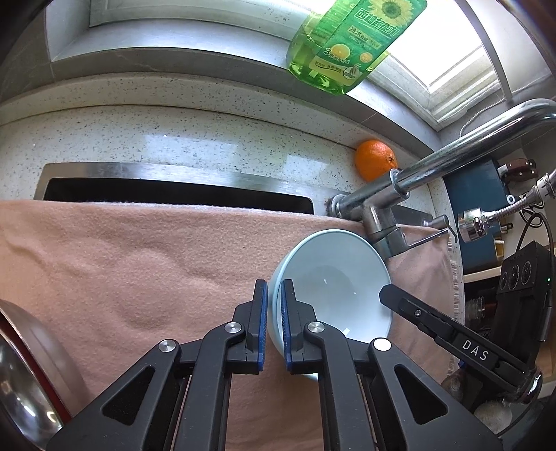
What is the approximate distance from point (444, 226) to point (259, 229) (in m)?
0.382

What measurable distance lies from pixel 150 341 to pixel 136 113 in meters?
0.263

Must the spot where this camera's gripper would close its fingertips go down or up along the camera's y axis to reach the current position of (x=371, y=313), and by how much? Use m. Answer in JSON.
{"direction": "down", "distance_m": 0.036}

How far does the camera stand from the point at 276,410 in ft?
0.471

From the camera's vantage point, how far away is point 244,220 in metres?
0.185

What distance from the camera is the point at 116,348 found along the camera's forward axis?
11.2 centimetres

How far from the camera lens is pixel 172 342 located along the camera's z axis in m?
0.066

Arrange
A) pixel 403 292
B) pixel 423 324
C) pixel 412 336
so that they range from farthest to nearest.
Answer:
pixel 412 336
pixel 403 292
pixel 423 324

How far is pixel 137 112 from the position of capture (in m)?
0.204

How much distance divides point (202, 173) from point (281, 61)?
0.571 feet

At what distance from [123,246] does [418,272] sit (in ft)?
1.193

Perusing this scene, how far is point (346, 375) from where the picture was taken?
0.052 meters

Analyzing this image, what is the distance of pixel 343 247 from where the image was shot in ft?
0.529

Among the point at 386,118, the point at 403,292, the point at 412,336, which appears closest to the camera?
the point at 403,292

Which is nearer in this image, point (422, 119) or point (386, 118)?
point (386, 118)

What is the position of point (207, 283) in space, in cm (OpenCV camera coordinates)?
(-5.2, 4.2, 16.0)

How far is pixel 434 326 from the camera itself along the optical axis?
0.338 feet

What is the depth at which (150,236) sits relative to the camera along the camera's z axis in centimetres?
15.1

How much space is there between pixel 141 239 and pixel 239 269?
3.36 inches

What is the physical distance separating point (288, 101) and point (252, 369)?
28.1 cm

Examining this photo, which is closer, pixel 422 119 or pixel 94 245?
pixel 94 245

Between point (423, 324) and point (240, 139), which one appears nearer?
point (423, 324)

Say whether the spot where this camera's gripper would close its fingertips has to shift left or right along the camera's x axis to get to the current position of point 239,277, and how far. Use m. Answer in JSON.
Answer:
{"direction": "left", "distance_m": 0.028}

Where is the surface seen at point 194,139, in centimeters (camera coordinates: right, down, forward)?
(-9.5, -10.9, 22.8)

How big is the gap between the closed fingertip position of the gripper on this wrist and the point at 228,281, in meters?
0.052

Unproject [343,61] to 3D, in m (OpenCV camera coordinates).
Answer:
(0.075, -0.181, 0.167)

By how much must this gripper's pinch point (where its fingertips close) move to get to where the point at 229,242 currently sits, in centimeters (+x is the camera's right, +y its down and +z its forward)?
(-3.7, -2.5, 4.6)
